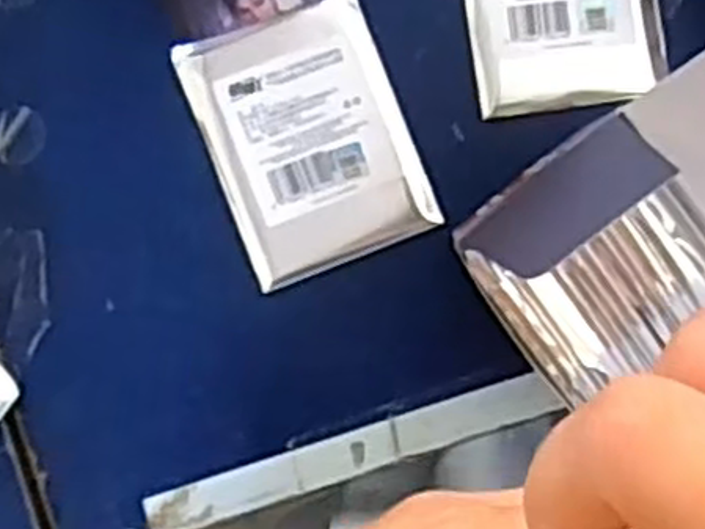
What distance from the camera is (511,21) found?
1.460 ft

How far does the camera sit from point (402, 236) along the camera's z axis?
459 millimetres

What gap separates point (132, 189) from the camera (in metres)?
0.467

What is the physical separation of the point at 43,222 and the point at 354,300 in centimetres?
13.2

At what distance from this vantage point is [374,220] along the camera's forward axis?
1.505 ft

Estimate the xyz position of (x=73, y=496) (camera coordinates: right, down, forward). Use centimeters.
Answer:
(-11.1, 9.4, 48.0)

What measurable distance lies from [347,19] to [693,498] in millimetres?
348

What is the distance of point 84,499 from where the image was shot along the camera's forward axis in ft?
1.570

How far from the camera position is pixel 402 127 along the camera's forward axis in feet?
1.489

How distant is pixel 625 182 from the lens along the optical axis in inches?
12.55

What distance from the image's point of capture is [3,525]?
472 mm

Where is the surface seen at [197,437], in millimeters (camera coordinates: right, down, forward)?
(-61, 70, 471)

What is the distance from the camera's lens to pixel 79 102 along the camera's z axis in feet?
1.536

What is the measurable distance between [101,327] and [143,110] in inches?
3.58

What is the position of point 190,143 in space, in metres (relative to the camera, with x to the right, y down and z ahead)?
(-0.065, -0.051, 0.463)

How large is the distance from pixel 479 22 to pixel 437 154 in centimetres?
5.8
